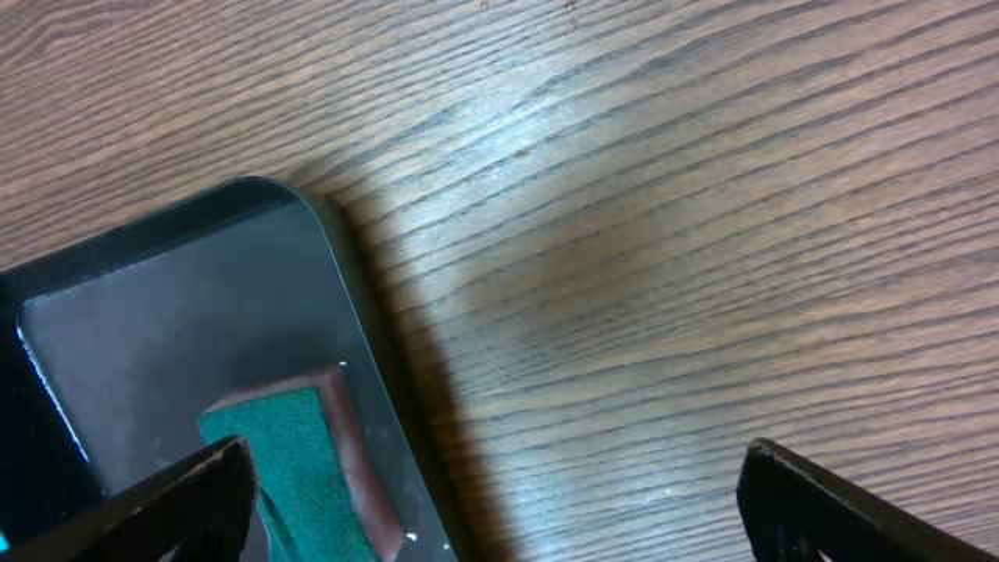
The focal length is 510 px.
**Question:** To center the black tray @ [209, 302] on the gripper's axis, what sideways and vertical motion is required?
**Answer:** Go 12.8 centimeters to the left and 3.1 centimeters down.

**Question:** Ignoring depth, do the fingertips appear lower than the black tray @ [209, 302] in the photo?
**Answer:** Yes.

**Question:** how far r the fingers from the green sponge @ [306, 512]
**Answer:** The gap is 15.1 centimeters.

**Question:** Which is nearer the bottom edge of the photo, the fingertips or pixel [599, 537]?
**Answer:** Pixel [599, 537] is nearer the bottom of the photo than the fingertips.

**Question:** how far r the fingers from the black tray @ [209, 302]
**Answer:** The gap is 18.3 centimeters.

